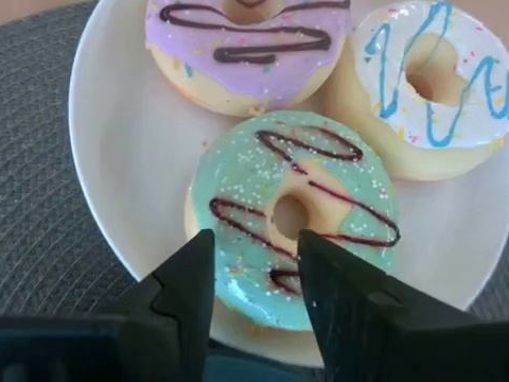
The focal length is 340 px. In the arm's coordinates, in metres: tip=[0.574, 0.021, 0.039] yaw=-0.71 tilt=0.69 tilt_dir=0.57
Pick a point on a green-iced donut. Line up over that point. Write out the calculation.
Green-iced donut: at (296, 212)
Spot straight below the gripper: (250, 249)
Error right in the image ≈ 0.021 m
Error up in the image ≈ 0.015 m
Image right, in the arm's axes = (cos(yaw), sin(yaw)) = (cos(-0.71), sin(-0.71)) = (0.758, -0.652)
Image up, in the arm's axes = (-sin(yaw), cos(yaw)) = (0.652, 0.758)
Move = error right × image right + error up × image up = 0.021 × (0.758, -0.652) + 0.015 × (0.652, 0.758) = (0.026, -0.002) m
Goal = tip + move = (0.574, 0.021) + (0.026, -0.002) = (0.600, 0.019) m
Length of the move = √(0.026² + (-0.002)²) = 0.026 m
Lined up to begin with (within 0.02 m)? 0.026 ≥ 0.02, so no
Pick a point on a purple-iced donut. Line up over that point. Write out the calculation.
Purple-iced donut: at (243, 48)
Spot straight below the gripper: (250, 249)
Error right in the image ≈ -0.002 m
Error up in the image ≈ 0.072 m
Image right, in the arm's axes = (cos(yaw), sin(yaw)) = (cos(-0.71), sin(-0.71)) = (0.758, -0.652)
Image up, in the arm's axes = (-sin(yaw), cos(yaw)) = (0.652, 0.758)
Move = error right × image right + error up × image up = -0.002 × (0.758, -0.652) + 0.072 × (0.652, 0.758) = (0.045, 0.056) m
Goal = tip + move = (0.574, 0.021) + (0.045, 0.056) = (0.619, 0.077) m
Length of the move = √(0.045² + 0.056²) = 0.072 m
Lined up to begin with (within 0.02 m)? 0.072 ≥ 0.02, so no
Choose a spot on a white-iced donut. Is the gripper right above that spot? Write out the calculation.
White-iced donut: at (429, 79)
Spot straight below the gripper: (250, 249)
Error right in the image ≈ 0.088 m
Error up in the image ≈ 0.079 m
Image right, in the arm's axes = (cos(yaw), sin(yaw)) = (cos(-0.71), sin(-0.71)) = (0.758, -0.652)
Image up, in the arm's axes = (-sin(yaw), cos(yaw)) = (0.652, 0.758)
Move = error right × image right + error up × image up = 0.088 × (0.758, -0.652) + 0.079 × (0.652, 0.758) = (0.118, 0.003) m
Goal = tip + move = (0.574, 0.021) + (0.118, 0.003) = (0.692, 0.024) m
Length of the move = √(0.118² + 0.003²) = 0.118 m
Lined up (within 0.02 m)? 0.118 ≥ 0.02, so no
